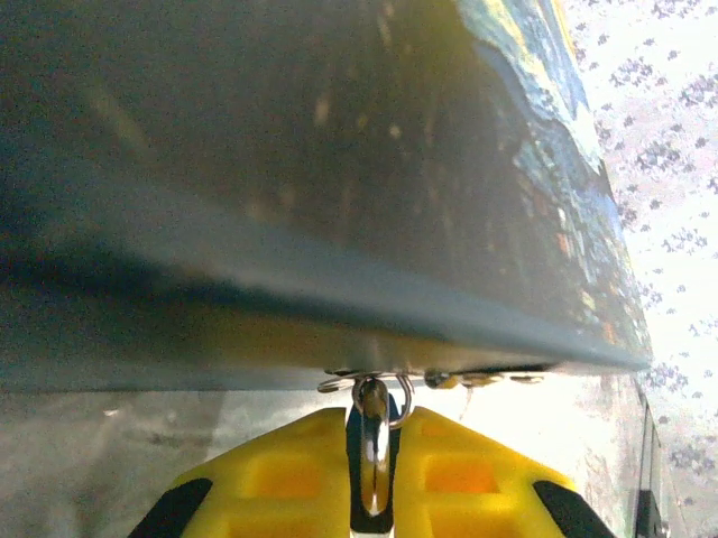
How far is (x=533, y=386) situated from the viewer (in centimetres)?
25.5

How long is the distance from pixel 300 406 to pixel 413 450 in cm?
4.9

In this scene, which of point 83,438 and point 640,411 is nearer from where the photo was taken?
point 83,438

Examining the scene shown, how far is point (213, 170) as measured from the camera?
0.122ft

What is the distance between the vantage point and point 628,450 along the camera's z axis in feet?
1.419

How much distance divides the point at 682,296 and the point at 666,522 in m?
0.274

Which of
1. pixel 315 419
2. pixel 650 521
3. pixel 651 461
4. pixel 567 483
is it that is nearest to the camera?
pixel 567 483

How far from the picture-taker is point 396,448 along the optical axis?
80 mm

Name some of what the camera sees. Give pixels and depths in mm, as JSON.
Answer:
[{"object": "small silver padlock", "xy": [376, 443], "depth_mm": 75}]

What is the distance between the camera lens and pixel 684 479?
1.957 feet

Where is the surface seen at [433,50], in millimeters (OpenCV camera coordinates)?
(10, -33, 65)

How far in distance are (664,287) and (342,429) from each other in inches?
25.39

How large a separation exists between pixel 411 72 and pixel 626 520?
0.426 m

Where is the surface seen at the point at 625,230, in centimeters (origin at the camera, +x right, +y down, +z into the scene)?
(35.7, -5.4, 59.8)

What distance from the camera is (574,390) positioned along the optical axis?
12.86 inches

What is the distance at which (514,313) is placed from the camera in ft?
0.207

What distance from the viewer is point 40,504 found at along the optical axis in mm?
67

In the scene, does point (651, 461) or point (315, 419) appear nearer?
point (315, 419)
